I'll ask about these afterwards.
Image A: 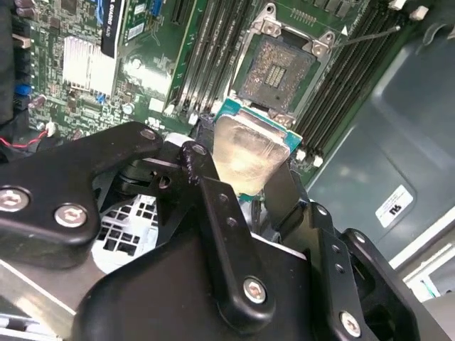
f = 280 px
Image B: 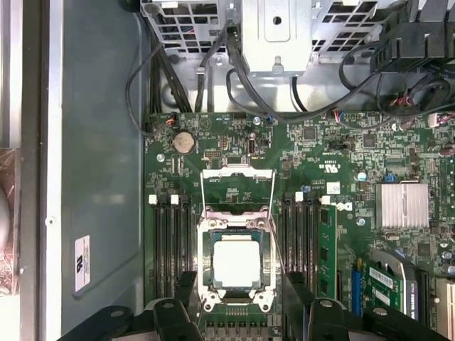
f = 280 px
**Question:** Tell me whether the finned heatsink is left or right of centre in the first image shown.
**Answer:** left

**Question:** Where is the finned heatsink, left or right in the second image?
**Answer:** right

